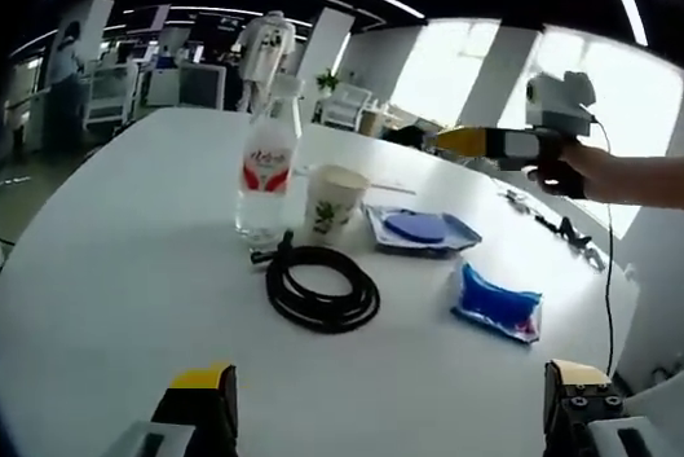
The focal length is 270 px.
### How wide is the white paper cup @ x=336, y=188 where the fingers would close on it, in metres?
About 0.057 m.

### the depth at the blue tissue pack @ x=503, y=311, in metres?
About 0.323 m.

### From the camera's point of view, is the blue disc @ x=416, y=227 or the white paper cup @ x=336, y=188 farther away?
The blue disc.

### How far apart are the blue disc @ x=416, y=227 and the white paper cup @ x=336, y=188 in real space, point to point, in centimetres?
About 18.7 cm.

